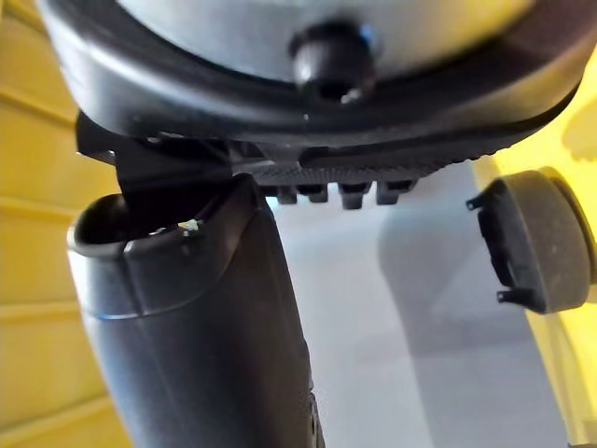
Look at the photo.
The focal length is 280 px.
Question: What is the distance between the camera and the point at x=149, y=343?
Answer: 6.2 centimetres.

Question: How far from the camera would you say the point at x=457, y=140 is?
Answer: 6.1 centimetres.

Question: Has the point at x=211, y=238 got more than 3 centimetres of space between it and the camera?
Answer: Yes.

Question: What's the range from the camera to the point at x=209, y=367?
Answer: 6.2 centimetres.

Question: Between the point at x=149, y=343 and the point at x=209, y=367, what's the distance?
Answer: 1.4 centimetres.

